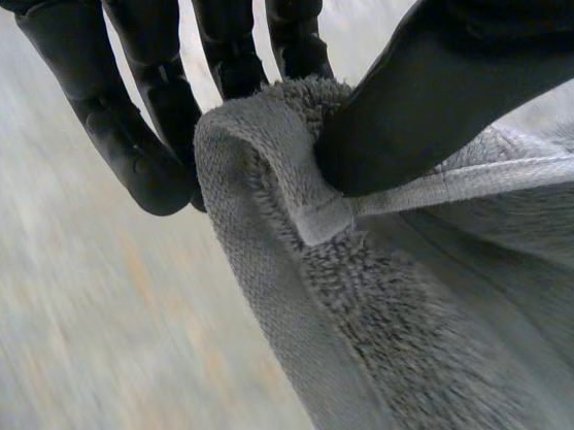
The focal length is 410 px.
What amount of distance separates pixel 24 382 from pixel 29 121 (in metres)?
0.391

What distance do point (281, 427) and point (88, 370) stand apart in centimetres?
26.7

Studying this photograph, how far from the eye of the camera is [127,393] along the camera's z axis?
0.516 metres

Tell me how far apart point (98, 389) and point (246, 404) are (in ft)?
0.657

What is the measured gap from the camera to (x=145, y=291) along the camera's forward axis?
55.4 cm

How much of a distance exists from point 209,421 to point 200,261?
0.670 feet

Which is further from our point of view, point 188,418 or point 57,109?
point 57,109

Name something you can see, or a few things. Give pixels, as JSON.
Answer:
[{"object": "towel", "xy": [410, 308]}]

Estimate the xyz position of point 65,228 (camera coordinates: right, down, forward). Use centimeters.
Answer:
(-32.5, 2.0, 58.3)

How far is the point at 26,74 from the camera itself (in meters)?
0.648

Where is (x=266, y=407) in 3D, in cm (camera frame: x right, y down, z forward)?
(-2.5, 23.6, 49.1)

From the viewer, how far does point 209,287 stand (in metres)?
0.552

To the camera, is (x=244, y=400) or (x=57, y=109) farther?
(x=57, y=109)

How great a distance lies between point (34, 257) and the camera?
573 mm

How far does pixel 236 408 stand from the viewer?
19.35 inches

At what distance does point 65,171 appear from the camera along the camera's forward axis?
606mm

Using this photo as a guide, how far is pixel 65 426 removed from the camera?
20.09 inches
